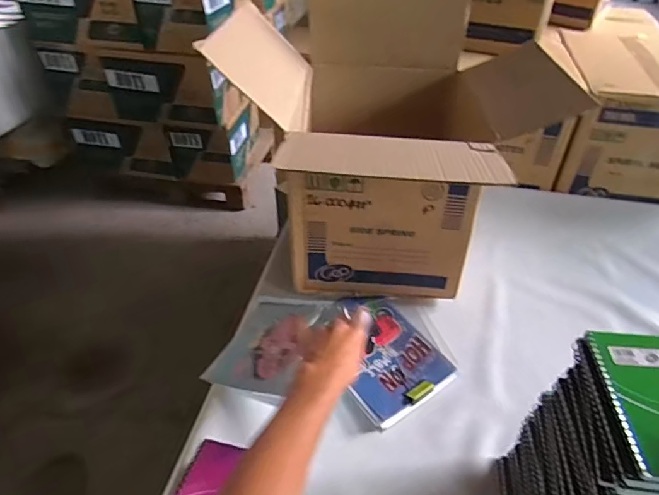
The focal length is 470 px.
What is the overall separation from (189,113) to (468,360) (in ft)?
6.08

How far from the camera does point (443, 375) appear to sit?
0.68 m

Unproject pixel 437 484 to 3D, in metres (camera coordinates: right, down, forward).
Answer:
(0.139, 0.302, 0.586)

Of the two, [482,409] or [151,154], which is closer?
[482,409]

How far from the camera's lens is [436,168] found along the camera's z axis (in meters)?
0.52

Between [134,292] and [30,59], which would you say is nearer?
[134,292]

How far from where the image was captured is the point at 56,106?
2.40 meters

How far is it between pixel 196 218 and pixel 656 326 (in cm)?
215.9

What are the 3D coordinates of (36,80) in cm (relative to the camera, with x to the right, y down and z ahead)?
(-136.1, -77.9, 231.2)

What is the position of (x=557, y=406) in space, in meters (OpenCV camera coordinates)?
(0.232, 0.161, 0.457)

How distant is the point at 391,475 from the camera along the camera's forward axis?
1.946ft

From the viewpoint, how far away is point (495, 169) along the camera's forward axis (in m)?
0.52

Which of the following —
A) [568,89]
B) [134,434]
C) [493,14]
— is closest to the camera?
[568,89]

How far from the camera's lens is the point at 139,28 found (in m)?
1.92

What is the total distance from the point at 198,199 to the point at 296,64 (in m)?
1.75

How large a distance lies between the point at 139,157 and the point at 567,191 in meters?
2.00

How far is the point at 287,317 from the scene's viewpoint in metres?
0.72

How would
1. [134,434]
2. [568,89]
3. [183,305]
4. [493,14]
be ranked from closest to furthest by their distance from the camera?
[568,89]
[493,14]
[134,434]
[183,305]

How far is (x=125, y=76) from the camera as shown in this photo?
2.09 meters

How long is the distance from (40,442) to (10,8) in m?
1.93

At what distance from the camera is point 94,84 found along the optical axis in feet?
7.15

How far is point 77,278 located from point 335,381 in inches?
63.87

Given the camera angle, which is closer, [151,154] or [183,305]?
[183,305]
